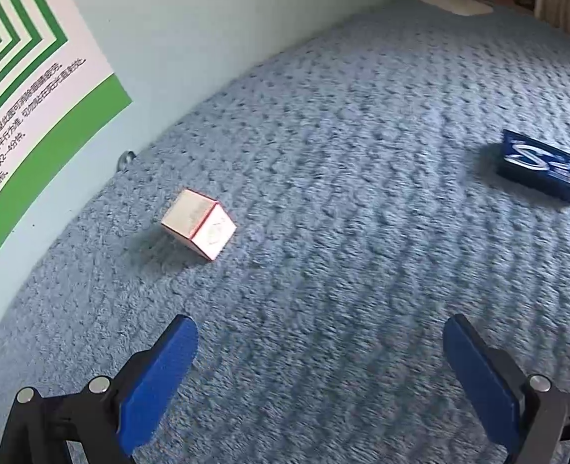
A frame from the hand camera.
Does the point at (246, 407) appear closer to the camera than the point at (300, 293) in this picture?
yes
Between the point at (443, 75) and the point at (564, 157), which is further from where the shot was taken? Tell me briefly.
The point at (443, 75) is further away.
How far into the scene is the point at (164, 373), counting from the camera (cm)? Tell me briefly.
About 8.8 centimetres.
